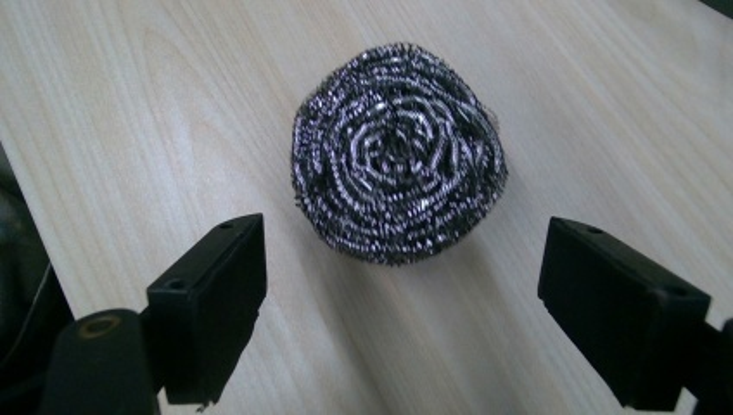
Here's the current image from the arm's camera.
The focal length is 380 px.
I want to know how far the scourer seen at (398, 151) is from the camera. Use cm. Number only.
9
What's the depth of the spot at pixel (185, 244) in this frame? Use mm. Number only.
135
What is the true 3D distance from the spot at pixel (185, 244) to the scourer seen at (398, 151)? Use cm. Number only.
9
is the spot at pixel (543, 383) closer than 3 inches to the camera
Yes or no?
no
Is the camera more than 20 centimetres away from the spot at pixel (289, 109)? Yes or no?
no
